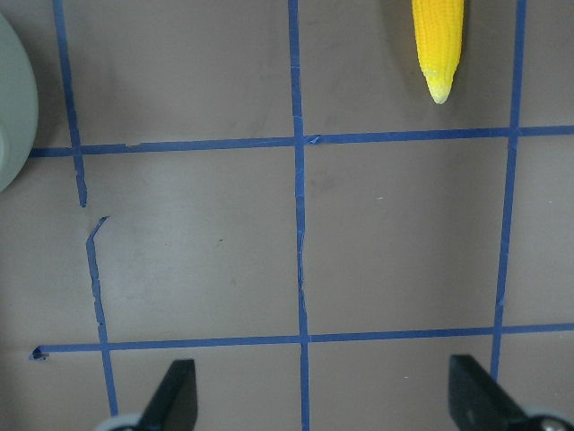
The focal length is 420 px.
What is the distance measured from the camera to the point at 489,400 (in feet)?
0.380

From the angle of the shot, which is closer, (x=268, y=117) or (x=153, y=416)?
(x=153, y=416)

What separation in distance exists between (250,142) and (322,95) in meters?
0.092

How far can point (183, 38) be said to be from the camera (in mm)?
431

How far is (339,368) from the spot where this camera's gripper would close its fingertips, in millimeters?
386

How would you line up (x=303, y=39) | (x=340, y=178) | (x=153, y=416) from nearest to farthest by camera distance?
(x=153, y=416)
(x=303, y=39)
(x=340, y=178)

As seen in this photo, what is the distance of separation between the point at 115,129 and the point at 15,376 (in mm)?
340

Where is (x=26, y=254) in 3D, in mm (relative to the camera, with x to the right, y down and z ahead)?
(-305, 44, 483)

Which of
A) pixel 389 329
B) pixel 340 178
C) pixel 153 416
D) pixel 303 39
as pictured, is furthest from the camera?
pixel 389 329

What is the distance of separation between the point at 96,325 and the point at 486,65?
53.4 cm

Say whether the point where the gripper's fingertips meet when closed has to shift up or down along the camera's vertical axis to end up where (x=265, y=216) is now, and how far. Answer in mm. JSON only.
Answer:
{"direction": "up", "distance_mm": 58}

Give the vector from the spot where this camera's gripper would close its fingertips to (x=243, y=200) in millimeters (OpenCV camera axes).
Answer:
(-63, -76, 310)

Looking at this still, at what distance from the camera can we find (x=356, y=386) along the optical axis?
526mm

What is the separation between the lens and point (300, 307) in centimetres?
50.1

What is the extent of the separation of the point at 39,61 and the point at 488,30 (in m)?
0.470

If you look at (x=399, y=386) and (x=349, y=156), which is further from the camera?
(x=399, y=386)

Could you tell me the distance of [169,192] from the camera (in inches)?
18.43

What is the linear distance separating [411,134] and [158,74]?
27.8 cm

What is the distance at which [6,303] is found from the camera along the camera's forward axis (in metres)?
0.497

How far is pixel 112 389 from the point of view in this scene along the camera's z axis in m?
0.525

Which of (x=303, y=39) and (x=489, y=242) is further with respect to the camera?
(x=489, y=242)

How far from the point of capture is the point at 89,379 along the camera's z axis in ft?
1.709

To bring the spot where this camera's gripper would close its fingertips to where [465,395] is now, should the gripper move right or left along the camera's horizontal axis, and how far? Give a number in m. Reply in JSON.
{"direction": "right", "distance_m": 0.044}

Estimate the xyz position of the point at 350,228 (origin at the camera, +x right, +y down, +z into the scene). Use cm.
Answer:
(7.1, 1.3, 47.9)

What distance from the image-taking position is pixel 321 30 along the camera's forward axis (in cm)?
43.1

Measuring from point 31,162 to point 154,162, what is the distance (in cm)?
13.6

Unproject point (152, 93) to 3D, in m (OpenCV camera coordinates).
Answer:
(-0.145, -0.131, 0.444)
